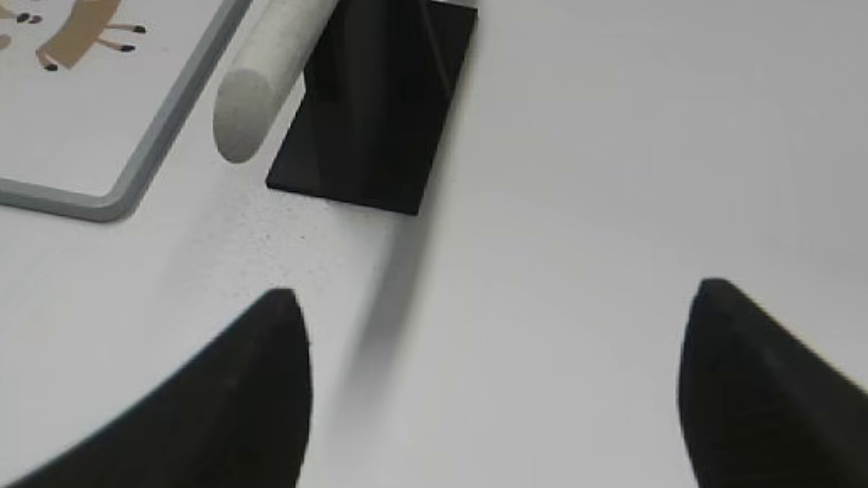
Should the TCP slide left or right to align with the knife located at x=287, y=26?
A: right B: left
B: left

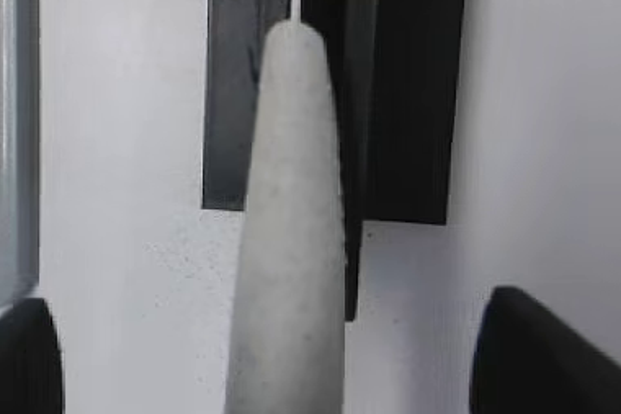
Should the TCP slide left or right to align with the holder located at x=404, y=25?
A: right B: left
A: right

